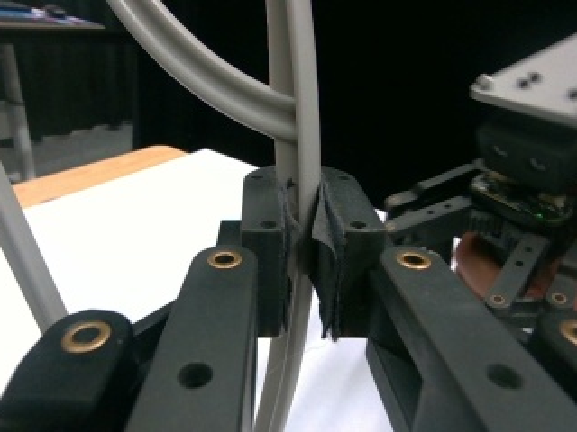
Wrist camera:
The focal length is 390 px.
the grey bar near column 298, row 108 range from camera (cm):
9
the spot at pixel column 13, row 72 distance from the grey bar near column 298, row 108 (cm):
184
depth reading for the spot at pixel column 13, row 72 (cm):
148
